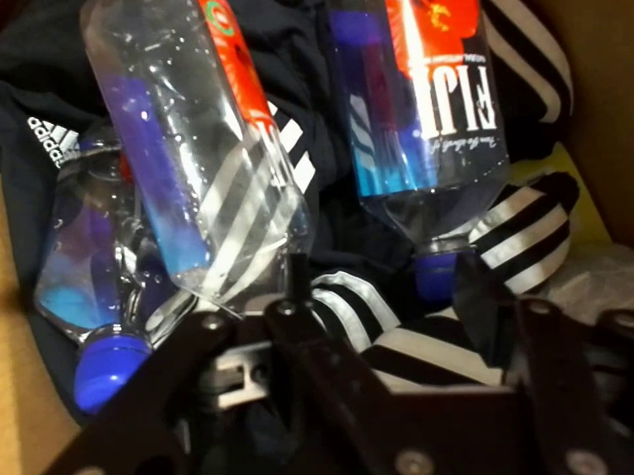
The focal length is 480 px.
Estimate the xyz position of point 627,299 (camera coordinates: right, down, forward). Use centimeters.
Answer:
(15.8, 3.2, 25.4)

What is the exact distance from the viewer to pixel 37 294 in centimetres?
22.5

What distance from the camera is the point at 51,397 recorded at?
0.22m

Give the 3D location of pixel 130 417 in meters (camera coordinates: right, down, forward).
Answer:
(-0.034, 0.032, 0.086)

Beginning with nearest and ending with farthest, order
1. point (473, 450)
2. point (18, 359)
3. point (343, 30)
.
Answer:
point (473, 450) < point (18, 359) < point (343, 30)

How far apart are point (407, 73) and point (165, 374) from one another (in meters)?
0.17

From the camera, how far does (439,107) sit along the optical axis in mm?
210

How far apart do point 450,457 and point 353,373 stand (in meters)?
0.02

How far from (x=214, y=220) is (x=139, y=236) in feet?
0.17

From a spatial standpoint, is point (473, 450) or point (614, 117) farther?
point (614, 117)

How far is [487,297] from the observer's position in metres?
0.14

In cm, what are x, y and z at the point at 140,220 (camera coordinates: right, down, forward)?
(-8.3, -0.8, 22.5)

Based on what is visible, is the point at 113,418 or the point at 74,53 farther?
the point at 74,53

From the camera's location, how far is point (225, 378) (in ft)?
0.37

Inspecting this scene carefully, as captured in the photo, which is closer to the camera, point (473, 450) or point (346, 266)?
point (473, 450)

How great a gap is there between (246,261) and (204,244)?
0.059 ft

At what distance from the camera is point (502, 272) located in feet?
0.88

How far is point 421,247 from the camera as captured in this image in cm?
24.0

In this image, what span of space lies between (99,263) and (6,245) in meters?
0.06

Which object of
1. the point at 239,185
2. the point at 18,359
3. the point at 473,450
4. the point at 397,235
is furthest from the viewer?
the point at 397,235

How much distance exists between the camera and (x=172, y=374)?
9.8 centimetres

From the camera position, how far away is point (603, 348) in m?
0.12

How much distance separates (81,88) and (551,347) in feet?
0.91
